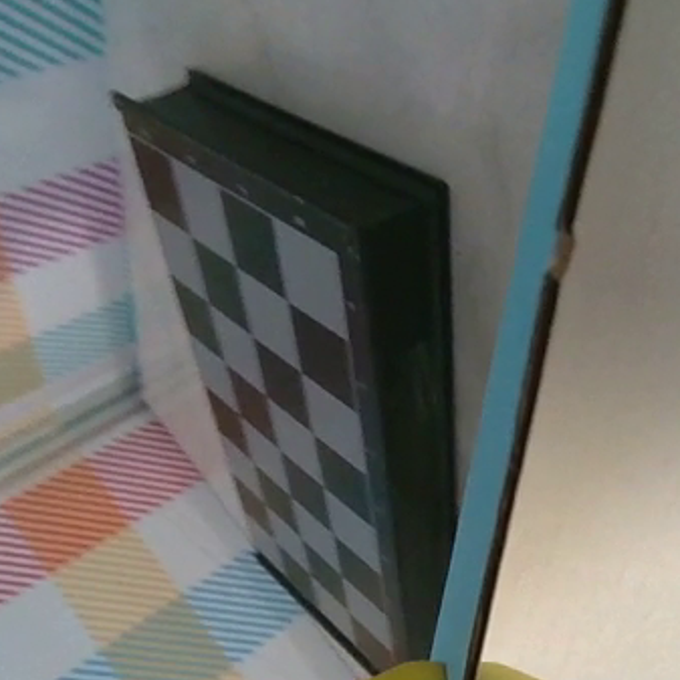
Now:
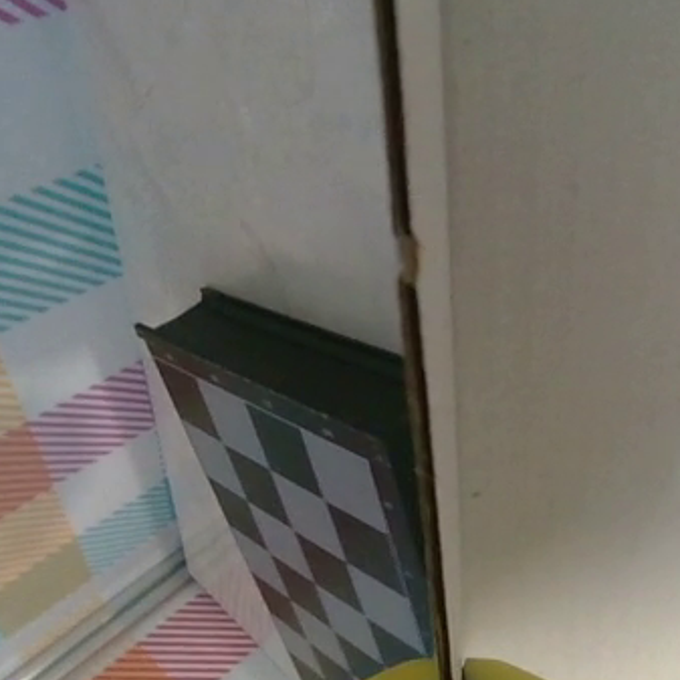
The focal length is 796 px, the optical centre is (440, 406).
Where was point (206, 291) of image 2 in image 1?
[194, 74]
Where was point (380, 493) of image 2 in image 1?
[345, 291]
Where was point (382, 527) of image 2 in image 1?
[342, 332]
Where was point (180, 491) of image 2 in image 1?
[143, 306]
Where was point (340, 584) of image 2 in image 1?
[292, 397]
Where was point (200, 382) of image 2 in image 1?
[175, 163]
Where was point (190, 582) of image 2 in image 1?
[143, 407]
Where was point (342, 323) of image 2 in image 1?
[330, 117]
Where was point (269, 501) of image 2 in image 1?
[230, 303]
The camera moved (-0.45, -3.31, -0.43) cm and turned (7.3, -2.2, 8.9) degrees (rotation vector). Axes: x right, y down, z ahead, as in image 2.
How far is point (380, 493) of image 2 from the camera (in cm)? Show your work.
In image 1: (345, 291)
Lens distortion: small
Corrected for the turn = (345, 291) rotated by (-7.3, 2.2, -8.9) degrees = (368, 407)
Shift in y = 407 - 493 = -86 px
Pixels from centre = 407 - 406 = 1 px
Depth = (focal length * move down - pixels from centre * move ahead) / shift = (796 * (-3.31) - 1 * (-0.43)) / (-86) = (-2634.76 - (-0.43)) / (-86) = -2634.33 / (-86) = 30.6 cm
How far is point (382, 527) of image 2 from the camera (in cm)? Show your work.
In image 1: (342, 332)
Lens distortion: small
Corrected for the turn = (342, 332) rotated by (-7.3, 2.2, -8.9) degrees = (371, 447)
Shift in y = 447 - 527 = -80 px
Pixels from centre = 447 - 406 = 41 px
Depth = (focal length * move down - pixels from centre * move ahead) / shift = (796 * (-3.31) - 41 * (-0.43)) / (-80) = (-2634.76 - (-17.63)) / (-80) = -2617.13 / (-80) = 32.7 cm
